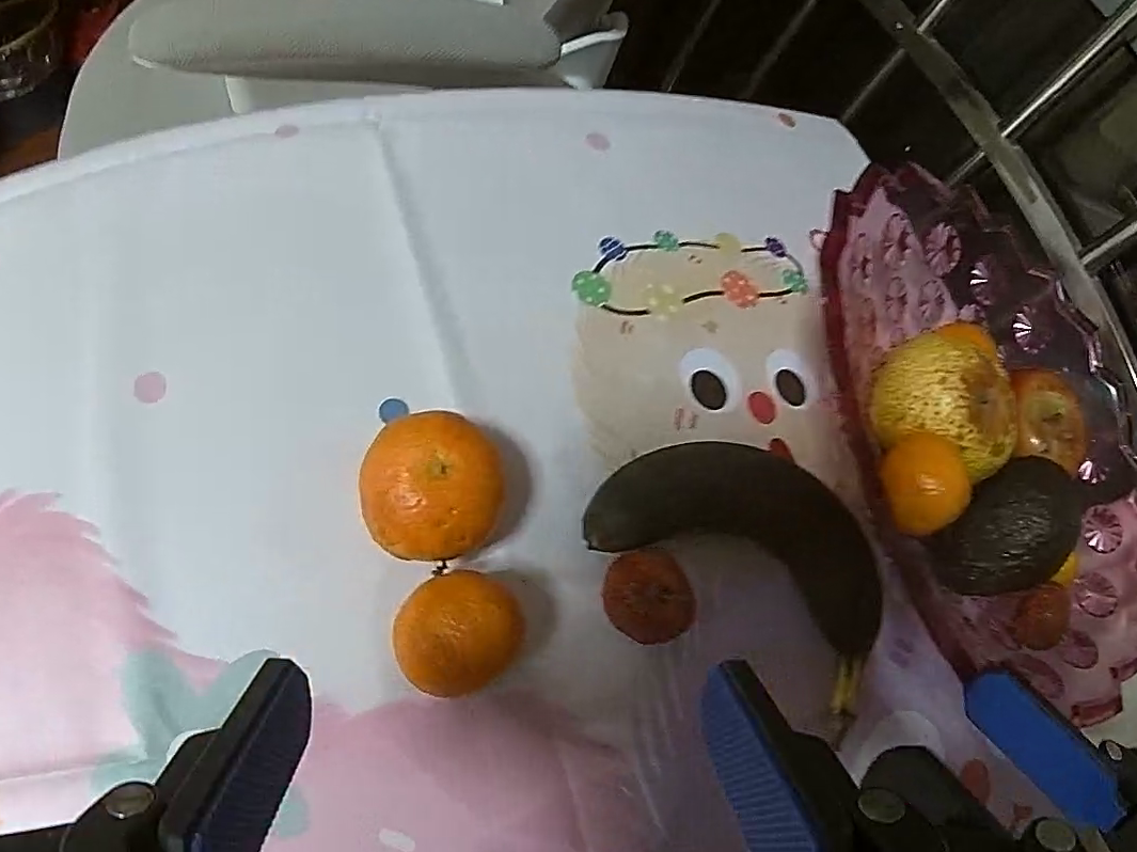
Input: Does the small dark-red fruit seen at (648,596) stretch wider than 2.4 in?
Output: No
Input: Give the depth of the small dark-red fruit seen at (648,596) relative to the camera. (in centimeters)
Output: ~20.2 cm
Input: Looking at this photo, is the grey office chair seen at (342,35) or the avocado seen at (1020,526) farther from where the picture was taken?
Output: The grey office chair
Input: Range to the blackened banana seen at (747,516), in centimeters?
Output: ~22.2 cm
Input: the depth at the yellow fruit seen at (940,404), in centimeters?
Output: ~21.7 cm
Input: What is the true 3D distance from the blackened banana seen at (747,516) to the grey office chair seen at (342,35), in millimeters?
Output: ~285 mm
